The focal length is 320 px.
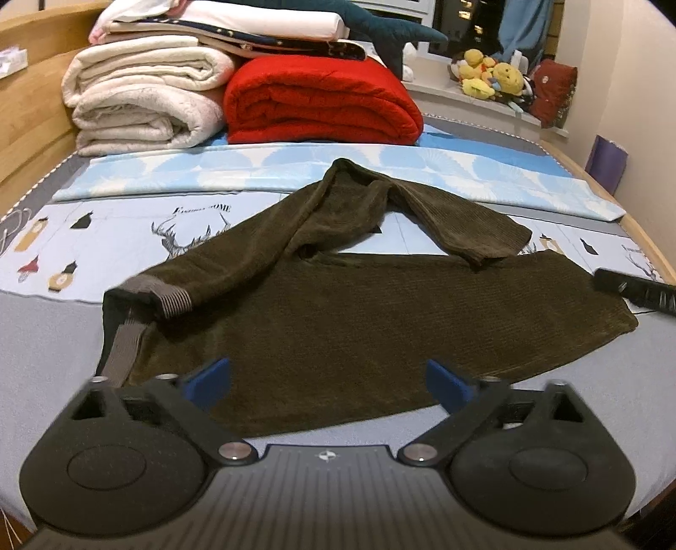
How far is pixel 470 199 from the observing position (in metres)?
0.695

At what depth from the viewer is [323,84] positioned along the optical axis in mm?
706

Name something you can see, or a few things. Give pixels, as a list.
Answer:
- bed (47, 338)

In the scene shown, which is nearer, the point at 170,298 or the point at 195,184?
the point at 170,298

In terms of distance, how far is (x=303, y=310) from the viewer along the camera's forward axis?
0.416 m

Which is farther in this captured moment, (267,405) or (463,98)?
(463,98)

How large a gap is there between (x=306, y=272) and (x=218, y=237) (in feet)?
0.514

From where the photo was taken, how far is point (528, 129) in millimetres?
1221

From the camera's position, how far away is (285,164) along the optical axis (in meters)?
0.745

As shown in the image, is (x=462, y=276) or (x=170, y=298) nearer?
(x=170, y=298)

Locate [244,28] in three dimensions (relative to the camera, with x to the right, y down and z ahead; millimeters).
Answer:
(-252, -743, 672)

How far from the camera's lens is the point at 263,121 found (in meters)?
0.800

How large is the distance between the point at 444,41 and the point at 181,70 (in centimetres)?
80.1

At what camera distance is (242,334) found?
1.241 feet

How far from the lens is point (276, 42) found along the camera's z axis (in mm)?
710

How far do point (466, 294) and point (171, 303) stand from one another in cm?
41.6

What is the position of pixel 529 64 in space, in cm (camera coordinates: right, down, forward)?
(123.5, -135.6, 129.3)

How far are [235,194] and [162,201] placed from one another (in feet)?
0.554
